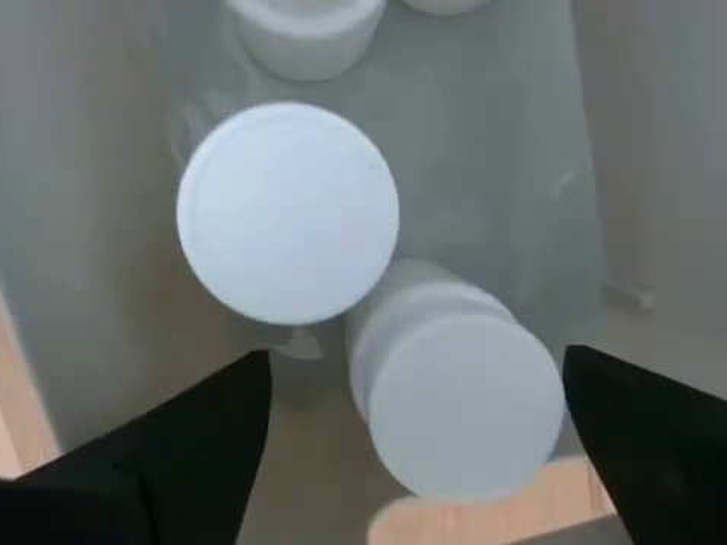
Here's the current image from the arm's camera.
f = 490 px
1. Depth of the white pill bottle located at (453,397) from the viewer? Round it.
8 cm
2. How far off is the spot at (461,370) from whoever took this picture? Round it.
8 cm
